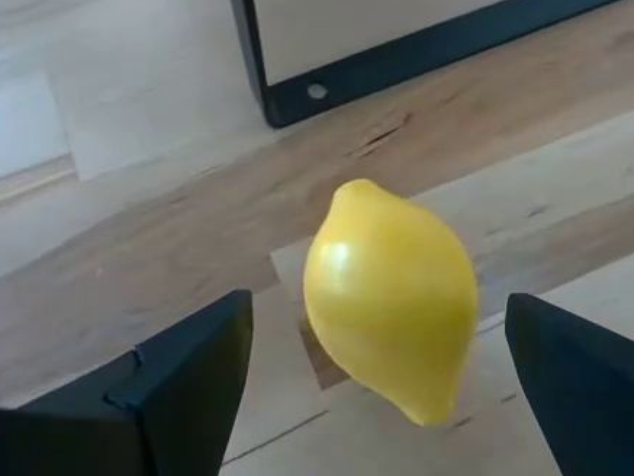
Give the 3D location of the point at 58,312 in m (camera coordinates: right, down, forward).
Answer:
(-0.075, 0.022, 0.139)

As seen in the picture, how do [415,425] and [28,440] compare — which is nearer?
[28,440]

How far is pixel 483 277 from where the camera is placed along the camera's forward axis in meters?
0.146

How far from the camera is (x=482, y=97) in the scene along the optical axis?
158 mm

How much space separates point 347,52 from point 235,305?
103 millimetres

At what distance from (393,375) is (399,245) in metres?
0.030

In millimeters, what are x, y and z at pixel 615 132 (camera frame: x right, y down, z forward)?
(103, -36, 157)

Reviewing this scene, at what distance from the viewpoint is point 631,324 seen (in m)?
0.144

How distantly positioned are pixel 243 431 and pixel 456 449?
62 millimetres

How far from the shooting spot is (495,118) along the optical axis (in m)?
0.157

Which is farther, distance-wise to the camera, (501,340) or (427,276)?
(501,340)

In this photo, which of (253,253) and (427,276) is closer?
(427,276)

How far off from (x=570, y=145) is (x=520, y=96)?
2.4 cm

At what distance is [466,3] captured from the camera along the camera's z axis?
0.540 feet

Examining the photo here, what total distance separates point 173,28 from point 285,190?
0.223 ft

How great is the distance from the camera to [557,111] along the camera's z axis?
15.8cm

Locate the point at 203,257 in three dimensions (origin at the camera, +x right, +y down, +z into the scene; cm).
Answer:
(-3.4, 0.6, 14.4)

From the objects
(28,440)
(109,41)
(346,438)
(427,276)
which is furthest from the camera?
(109,41)

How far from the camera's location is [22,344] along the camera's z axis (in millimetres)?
136

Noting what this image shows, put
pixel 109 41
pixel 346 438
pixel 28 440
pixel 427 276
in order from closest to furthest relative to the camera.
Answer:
pixel 28 440, pixel 427 276, pixel 346 438, pixel 109 41

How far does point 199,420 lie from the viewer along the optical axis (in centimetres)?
7.8

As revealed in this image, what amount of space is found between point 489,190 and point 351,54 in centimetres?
6.5

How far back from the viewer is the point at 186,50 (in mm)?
157
